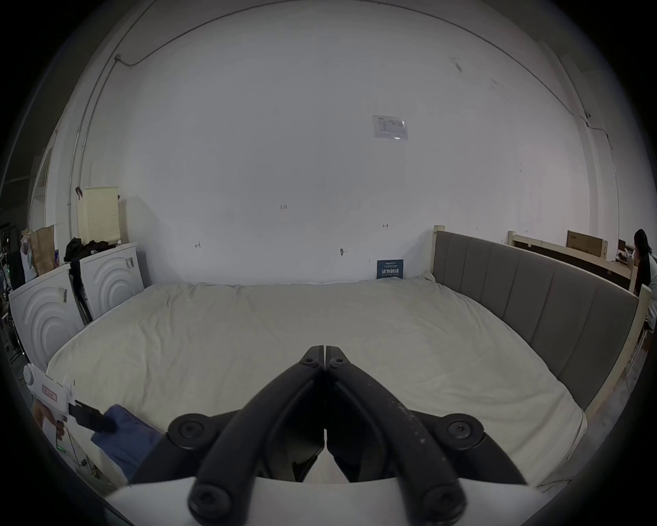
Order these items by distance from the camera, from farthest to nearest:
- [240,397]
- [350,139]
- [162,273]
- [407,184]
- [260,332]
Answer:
[162,273], [407,184], [350,139], [260,332], [240,397]

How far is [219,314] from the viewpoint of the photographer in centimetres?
74.9

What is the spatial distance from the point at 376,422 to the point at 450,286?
41.28 inches

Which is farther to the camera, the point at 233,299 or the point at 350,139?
the point at 350,139

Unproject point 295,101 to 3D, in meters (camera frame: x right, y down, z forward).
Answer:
(-0.210, -1.023, 0.937)

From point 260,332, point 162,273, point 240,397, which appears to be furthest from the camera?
point 162,273

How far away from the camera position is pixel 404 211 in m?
1.12

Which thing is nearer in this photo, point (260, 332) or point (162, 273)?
point (260, 332)

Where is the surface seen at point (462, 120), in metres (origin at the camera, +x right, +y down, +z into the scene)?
(0.998, -1.069, 0.949)

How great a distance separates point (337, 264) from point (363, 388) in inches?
44.55

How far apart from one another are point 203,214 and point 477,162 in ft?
6.53

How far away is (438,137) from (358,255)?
1001 millimetres

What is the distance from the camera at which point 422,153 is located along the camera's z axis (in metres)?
1.03

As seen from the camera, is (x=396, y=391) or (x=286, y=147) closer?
(x=396, y=391)

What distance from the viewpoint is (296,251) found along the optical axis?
1171 millimetres

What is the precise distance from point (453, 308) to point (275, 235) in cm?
102.8

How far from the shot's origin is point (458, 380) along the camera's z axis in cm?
36.5

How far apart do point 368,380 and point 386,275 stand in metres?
1.20

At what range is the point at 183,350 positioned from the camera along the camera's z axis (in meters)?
0.49

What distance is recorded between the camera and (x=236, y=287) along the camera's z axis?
3.512 ft

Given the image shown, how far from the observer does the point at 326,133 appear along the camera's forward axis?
1.00 m

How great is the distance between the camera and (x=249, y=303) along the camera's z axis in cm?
86.5

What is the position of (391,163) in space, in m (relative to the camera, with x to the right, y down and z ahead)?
(0.388, -0.617, 1.053)
